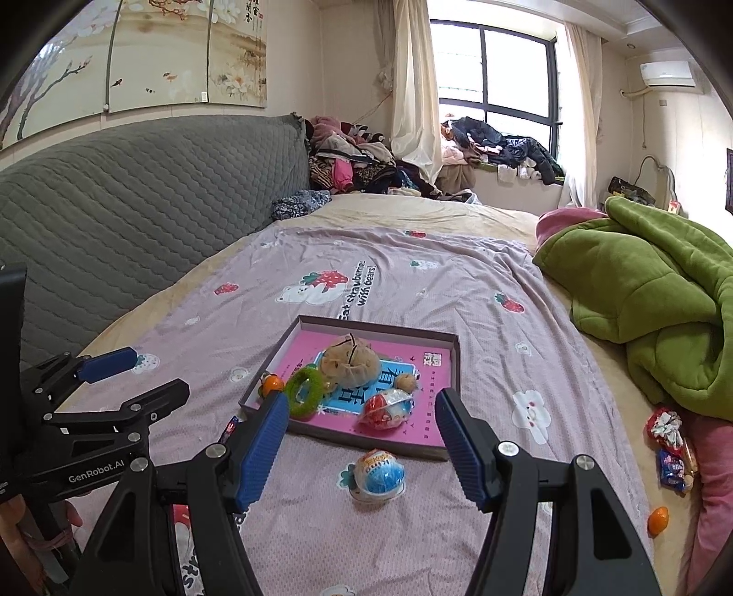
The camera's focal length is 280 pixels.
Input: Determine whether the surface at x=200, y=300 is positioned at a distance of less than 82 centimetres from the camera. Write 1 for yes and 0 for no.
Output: 1
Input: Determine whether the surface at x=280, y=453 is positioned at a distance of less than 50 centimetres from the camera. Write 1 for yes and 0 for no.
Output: 1
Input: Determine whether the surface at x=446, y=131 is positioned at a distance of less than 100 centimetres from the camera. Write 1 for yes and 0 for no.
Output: 0
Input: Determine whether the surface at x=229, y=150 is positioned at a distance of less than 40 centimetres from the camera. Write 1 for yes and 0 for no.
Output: 0
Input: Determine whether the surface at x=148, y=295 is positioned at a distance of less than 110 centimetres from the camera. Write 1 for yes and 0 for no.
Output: 1
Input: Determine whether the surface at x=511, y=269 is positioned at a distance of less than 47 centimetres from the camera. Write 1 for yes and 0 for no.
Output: 0
